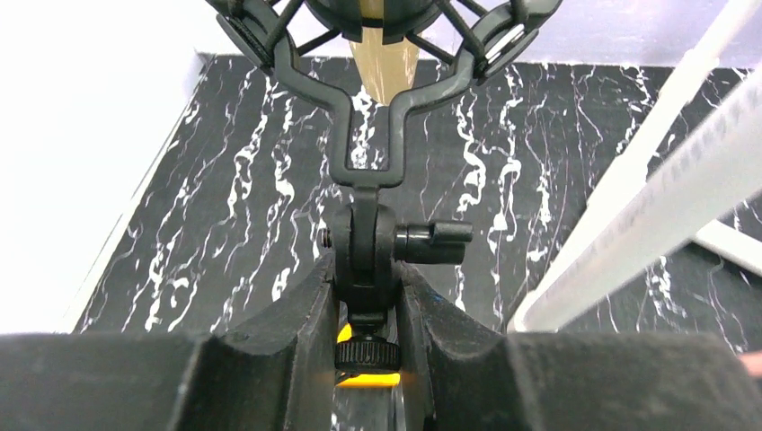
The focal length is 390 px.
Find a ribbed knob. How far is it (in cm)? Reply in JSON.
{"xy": [366, 354], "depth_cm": 11.9}
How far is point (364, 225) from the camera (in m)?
0.100
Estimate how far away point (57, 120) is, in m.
0.409
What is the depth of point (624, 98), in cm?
47.6
